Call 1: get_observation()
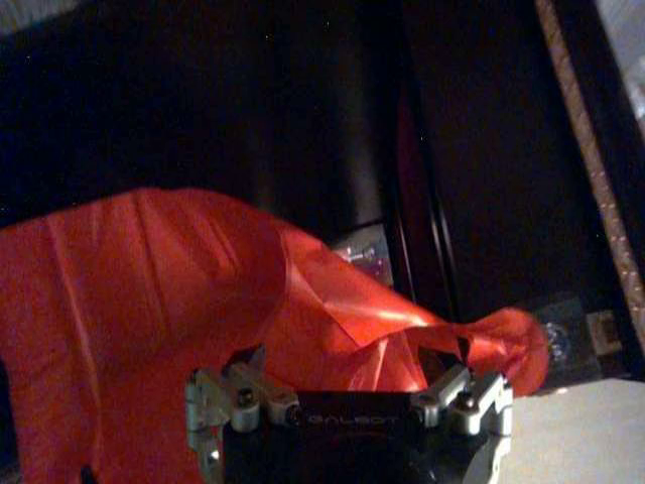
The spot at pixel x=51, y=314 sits thirty-one centimetres from the camera.
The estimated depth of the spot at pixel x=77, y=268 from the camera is thirty-one centimetres.
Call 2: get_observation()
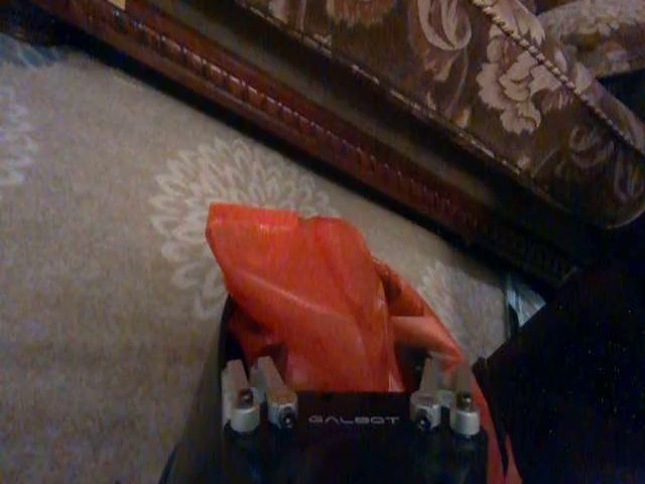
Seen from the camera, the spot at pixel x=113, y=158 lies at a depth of fifty-nine centimetres.
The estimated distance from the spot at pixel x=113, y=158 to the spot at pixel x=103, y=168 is three centimetres.
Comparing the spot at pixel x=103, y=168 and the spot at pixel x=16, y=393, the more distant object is the spot at pixel x=103, y=168.
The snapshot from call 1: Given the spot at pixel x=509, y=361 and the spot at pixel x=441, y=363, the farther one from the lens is the spot at pixel x=509, y=361.
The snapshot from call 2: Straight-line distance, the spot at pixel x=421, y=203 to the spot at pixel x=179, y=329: sixty-four centimetres.
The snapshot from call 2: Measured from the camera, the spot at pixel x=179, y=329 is forty-nine centimetres away.
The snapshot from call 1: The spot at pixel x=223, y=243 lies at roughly twenty-eight centimetres from the camera.
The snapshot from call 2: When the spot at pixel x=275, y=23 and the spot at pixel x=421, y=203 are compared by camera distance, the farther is the spot at pixel x=421, y=203.
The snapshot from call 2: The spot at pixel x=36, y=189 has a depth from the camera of forty-nine centimetres.
